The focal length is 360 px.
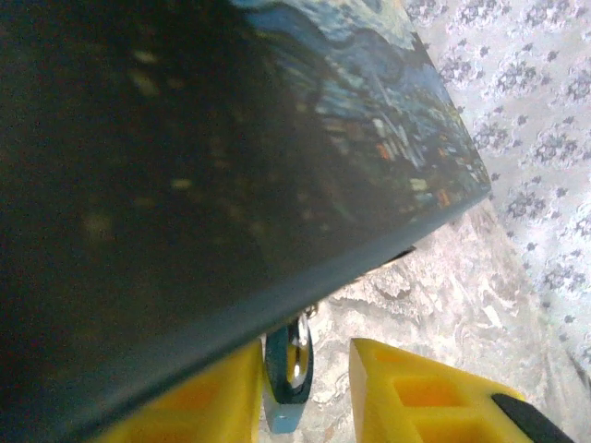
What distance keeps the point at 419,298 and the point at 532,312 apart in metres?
0.290

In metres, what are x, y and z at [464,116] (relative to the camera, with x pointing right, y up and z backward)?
(0.256, 0.165, -0.563)

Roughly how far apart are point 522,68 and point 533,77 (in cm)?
2.0

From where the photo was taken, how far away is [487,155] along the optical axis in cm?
55.2

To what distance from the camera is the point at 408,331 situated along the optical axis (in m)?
0.193

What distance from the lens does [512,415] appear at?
0.185 feet

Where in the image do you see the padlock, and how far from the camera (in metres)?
(286, 384), 0.085 metres

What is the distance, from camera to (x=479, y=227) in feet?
1.301

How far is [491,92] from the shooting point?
53.4cm

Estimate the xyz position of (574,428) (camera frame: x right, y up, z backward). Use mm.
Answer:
(273, -205, -357)

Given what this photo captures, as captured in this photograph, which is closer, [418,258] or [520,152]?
[418,258]

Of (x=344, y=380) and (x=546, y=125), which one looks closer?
(x=344, y=380)

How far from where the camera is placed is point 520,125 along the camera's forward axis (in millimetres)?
521

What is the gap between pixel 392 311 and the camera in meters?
0.189

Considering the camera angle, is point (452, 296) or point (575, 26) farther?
point (575, 26)

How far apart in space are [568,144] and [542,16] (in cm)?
17.7

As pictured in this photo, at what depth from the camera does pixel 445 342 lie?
0.221 m

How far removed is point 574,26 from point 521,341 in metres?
0.418
